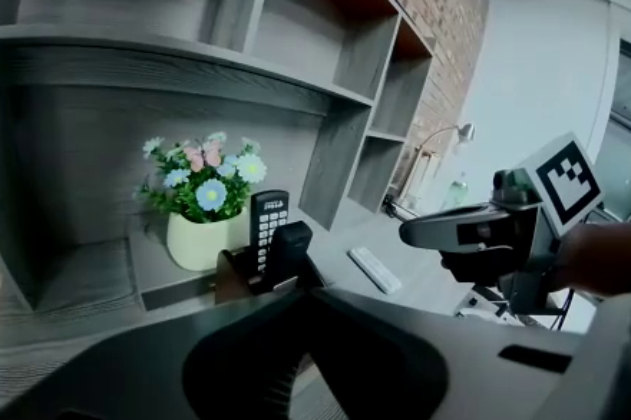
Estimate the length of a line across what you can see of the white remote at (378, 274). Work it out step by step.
Physical span ≈ 13.6 cm
Edges: (352, 248), (396, 292)
Apparent span = √((396 - 352)² + (292 - 248)²) = 62 px
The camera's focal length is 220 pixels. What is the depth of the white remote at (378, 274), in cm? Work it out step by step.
Distance from the camera = focal length × physical span / apparent span = 220 × 13.6 / 62 = 48.3 cm
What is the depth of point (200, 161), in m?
0.243
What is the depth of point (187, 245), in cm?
26.8
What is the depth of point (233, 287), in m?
0.231
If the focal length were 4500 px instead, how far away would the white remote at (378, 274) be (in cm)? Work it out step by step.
Distance from the camera = focal length × physical span / apparent span = 4500 × 13.6 / 62 = 987.1 cm
